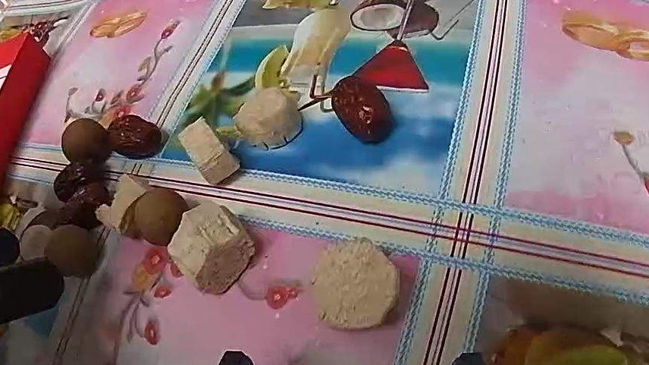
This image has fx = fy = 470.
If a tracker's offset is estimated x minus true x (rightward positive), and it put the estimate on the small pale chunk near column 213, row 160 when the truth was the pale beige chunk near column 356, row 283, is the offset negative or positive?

negative

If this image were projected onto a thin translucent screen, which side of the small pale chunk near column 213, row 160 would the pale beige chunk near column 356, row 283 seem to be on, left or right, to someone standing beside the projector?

right

